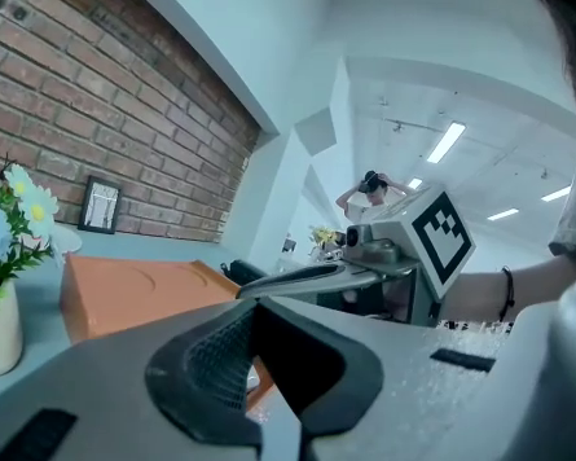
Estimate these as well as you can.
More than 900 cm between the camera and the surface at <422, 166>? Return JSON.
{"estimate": false}
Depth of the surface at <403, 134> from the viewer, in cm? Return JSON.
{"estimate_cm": 287.2}
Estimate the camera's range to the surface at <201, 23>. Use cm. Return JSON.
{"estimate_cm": 34.2}
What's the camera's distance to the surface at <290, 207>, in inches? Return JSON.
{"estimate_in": 49.2}
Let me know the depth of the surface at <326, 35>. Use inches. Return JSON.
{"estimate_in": 39.7}
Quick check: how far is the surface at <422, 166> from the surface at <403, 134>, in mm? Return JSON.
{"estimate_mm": 1143}
